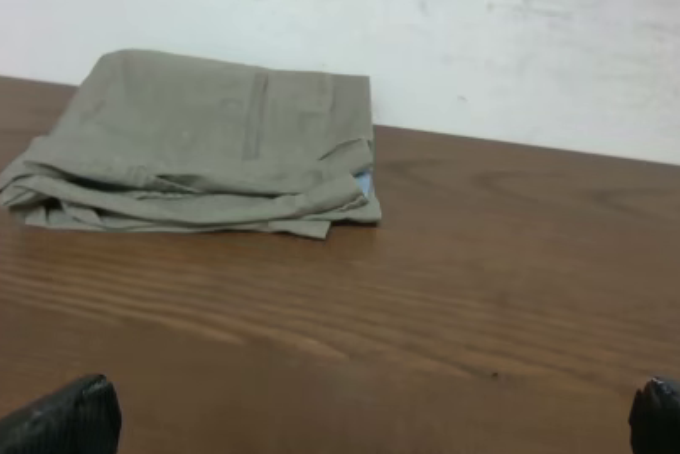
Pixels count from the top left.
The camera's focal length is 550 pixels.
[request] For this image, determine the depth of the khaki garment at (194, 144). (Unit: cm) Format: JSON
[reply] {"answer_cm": 48.1}
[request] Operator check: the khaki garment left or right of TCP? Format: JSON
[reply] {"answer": "left"}
